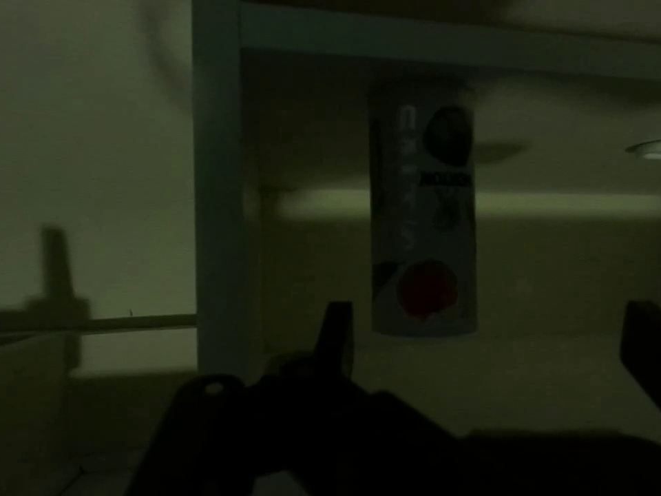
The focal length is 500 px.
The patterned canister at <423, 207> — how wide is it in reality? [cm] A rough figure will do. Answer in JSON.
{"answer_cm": 4}
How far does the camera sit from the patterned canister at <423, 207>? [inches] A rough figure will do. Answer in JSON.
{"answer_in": 7}
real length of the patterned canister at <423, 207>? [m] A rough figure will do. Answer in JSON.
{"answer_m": 0.09}
